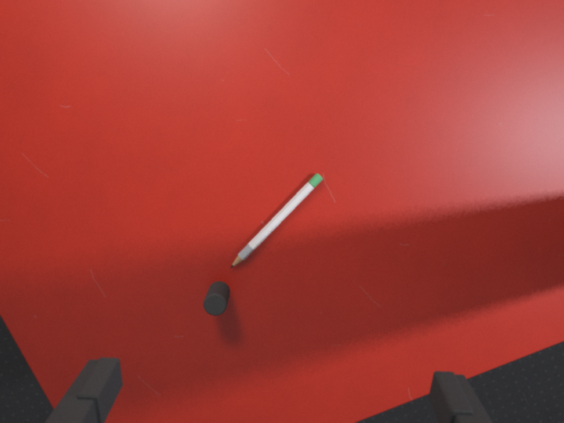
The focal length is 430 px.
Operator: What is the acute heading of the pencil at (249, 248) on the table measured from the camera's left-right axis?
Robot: 46°
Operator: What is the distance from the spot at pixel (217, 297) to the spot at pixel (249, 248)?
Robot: 56 millimetres
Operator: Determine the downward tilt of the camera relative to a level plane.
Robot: 80°
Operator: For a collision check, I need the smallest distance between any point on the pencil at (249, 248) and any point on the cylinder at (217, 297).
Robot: 17 millimetres
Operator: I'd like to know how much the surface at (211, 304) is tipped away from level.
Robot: 0°
